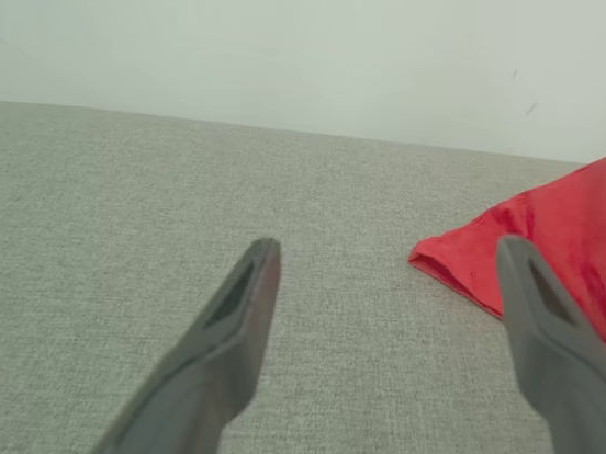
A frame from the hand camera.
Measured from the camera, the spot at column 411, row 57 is 0.564 metres away.
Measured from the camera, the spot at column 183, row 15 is 0.557 metres away.
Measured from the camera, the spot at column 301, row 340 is 0.230 metres away.
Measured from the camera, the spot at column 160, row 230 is 0.292 metres away.
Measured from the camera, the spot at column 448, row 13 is 0.539 metres away.
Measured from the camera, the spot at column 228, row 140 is 0.410 metres away.
